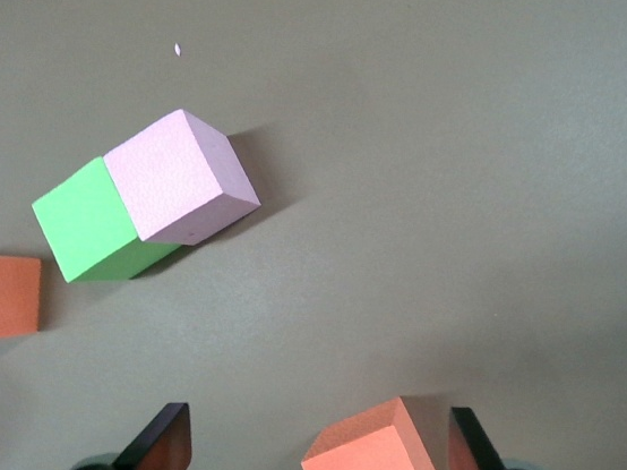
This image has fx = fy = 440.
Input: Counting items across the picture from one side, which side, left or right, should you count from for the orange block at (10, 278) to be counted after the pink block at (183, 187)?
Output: Right
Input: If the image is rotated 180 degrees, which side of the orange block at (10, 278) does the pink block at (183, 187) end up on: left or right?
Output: Left
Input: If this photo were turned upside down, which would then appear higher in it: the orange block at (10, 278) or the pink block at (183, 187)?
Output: The orange block
